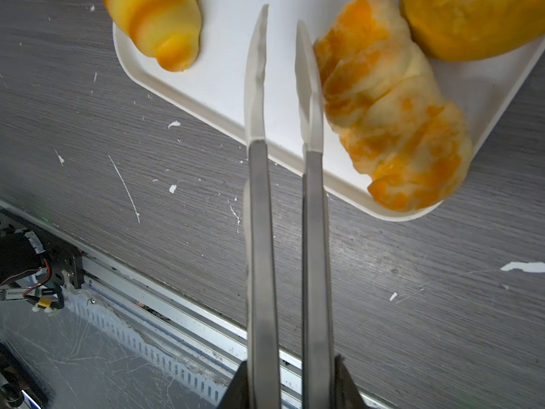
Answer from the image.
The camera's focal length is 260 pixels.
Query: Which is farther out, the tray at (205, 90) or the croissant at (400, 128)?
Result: I'd go with the tray.
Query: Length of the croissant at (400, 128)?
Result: Roughly 10.8 cm.
